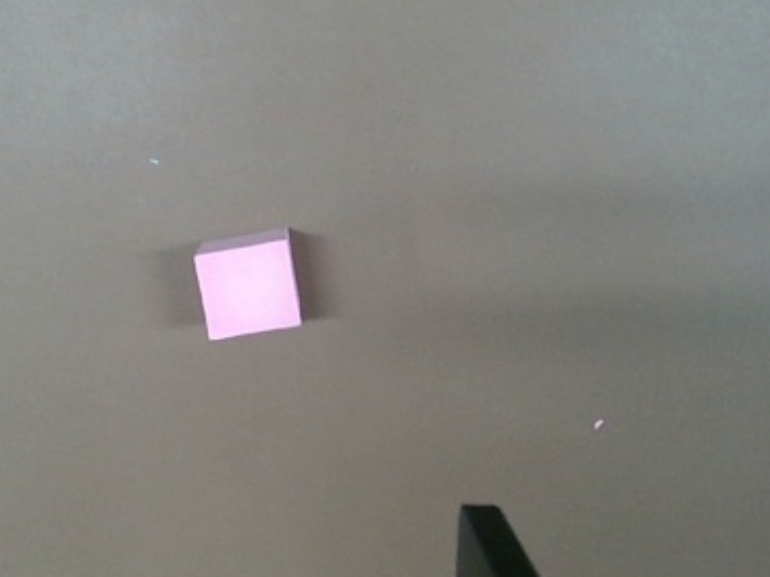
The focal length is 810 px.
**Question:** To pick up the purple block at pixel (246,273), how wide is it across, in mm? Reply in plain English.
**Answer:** From the image, the width of the purple block at pixel (246,273) is estimated at 65 mm.

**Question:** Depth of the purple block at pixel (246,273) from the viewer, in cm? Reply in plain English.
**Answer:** In this image, the depth of the purple block at pixel (246,273) is roughly 54.4 cm.

